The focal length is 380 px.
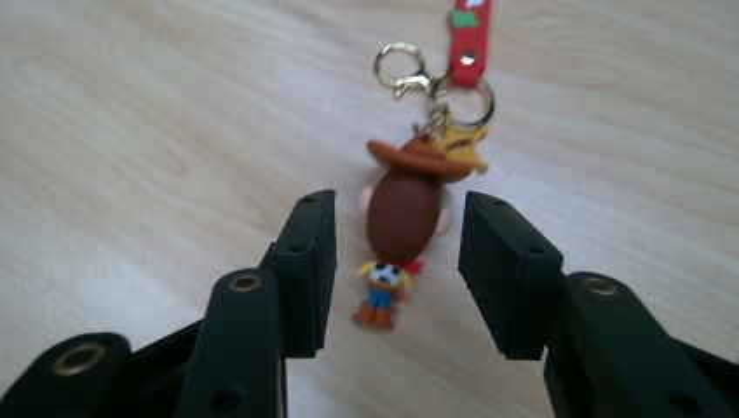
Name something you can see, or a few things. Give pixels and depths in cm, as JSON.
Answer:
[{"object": "red strap", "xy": [469, 35], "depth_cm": 18.1}, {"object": "cowboy figure keychain", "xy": [401, 229], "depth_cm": 13.6}]

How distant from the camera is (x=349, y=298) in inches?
5.93

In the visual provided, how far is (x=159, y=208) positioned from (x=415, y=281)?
0.11 metres

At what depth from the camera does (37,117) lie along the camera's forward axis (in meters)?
0.17

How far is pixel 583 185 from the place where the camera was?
0.16 meters

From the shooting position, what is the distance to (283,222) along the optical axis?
15.9cm

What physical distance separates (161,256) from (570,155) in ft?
0.59

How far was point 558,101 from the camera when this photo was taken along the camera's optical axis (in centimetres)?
17.4

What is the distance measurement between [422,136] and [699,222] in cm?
12.3

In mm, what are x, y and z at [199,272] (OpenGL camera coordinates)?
(-69, -26, -153)

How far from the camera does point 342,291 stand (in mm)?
151

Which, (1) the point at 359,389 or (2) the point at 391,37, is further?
(2) the point at 391,37

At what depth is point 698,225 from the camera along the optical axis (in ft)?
0.52

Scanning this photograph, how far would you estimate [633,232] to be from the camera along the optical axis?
15.8 centimetres

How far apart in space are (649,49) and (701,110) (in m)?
0.04

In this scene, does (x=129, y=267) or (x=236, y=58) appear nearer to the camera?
(x=129, y=267)

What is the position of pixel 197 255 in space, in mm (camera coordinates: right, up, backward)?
(-70, -19, -155)
